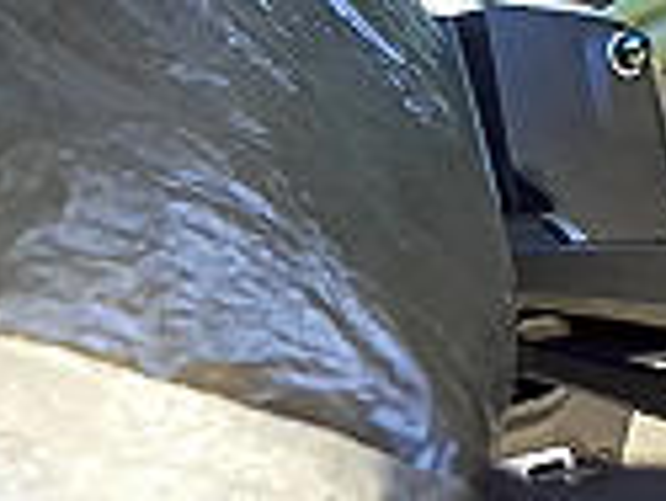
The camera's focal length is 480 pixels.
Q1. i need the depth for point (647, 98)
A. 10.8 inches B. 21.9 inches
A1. B

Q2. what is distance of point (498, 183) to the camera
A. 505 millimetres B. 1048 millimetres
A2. A

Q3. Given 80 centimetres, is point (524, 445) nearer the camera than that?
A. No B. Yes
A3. B

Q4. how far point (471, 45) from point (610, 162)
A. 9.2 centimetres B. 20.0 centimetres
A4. B

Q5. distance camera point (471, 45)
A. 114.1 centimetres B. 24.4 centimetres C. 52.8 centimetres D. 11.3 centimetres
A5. C

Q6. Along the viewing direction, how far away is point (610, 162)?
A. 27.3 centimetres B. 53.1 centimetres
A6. B

